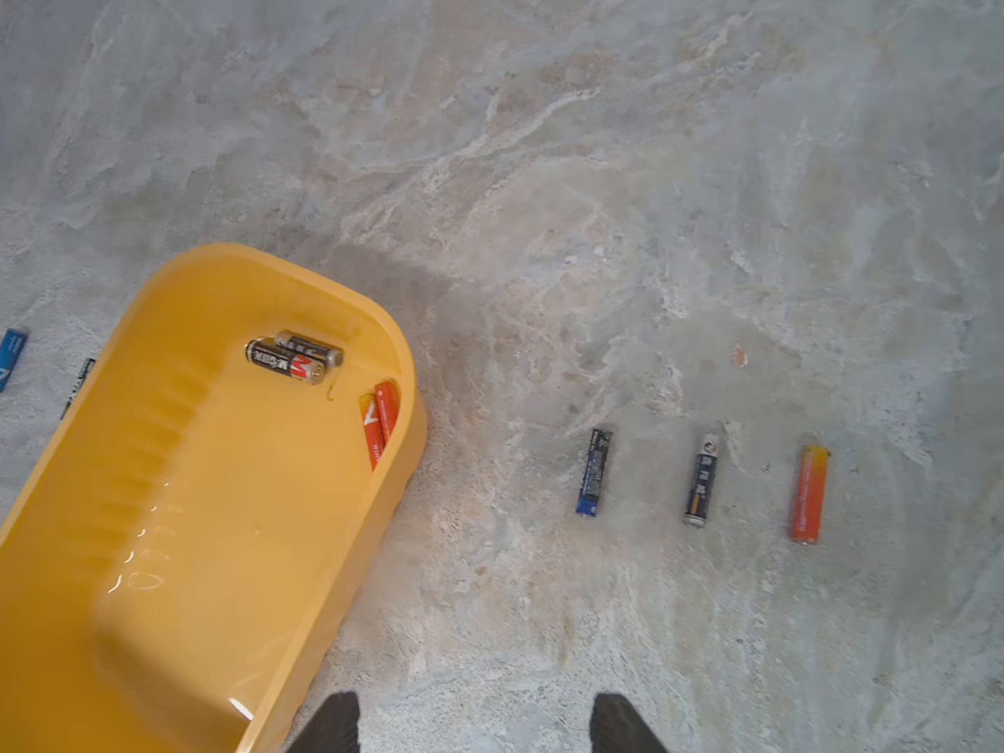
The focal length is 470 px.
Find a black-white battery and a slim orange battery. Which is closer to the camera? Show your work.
Black-white battery: pixel (706, 461), depth ≈ 23.1 cm
Slim orange battery: pixel (384, 403), depth ≈ 26.9 cm
Comparison: 23.1 < 26.9
Closer to the camera: black-white battery
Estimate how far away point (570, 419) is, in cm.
25.8
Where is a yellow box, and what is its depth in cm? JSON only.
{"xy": [173, 569], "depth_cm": 28.2}
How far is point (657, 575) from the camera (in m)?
0.233
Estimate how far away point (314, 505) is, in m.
0.273
